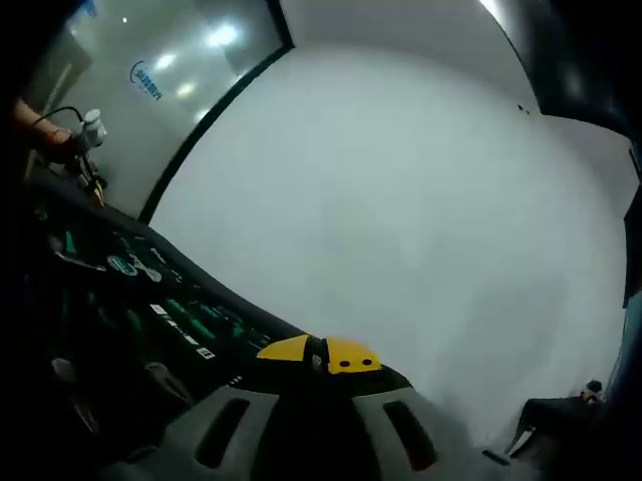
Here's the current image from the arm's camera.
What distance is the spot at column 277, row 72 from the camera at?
about 996 mm
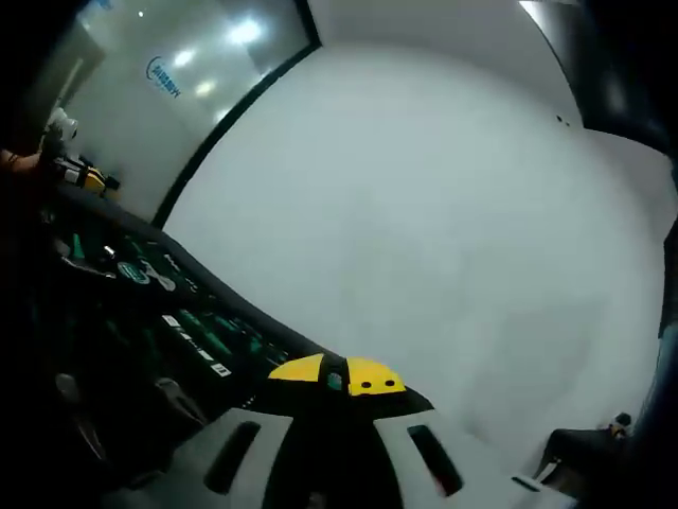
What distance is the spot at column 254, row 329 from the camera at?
about 340 mm
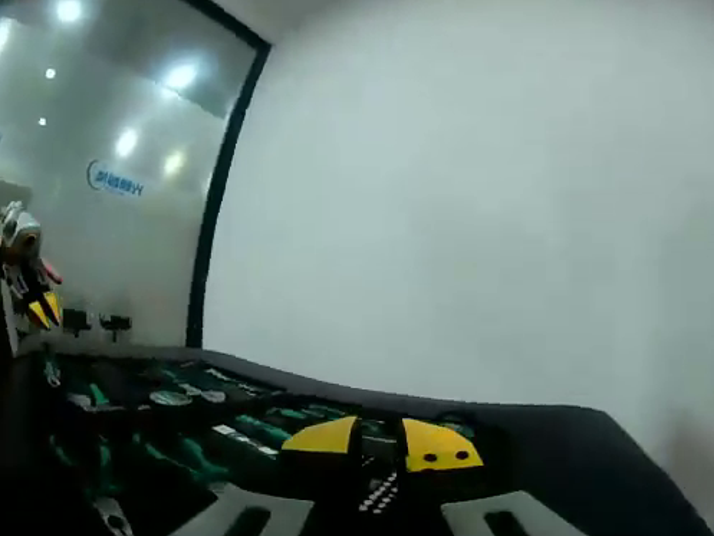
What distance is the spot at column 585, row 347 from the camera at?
about 440 mm
